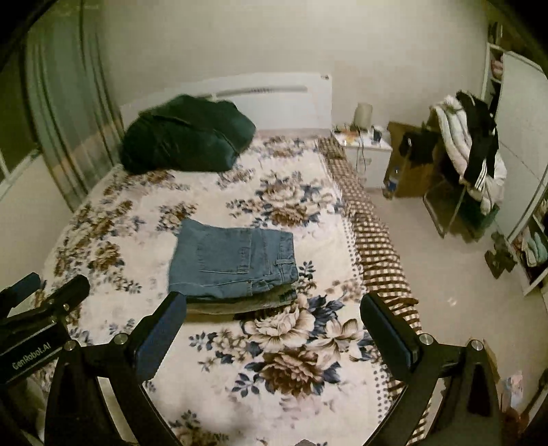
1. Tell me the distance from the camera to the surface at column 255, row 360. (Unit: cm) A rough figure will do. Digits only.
47
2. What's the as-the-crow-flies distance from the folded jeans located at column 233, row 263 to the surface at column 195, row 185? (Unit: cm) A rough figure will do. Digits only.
67
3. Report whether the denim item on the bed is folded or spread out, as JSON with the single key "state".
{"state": "folded"}
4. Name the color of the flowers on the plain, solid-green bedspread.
The bedspread isn't plain green; it's whitish with brown and dark flowers.
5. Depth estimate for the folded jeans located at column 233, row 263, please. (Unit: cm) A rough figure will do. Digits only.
50
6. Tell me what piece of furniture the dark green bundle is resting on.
The bed
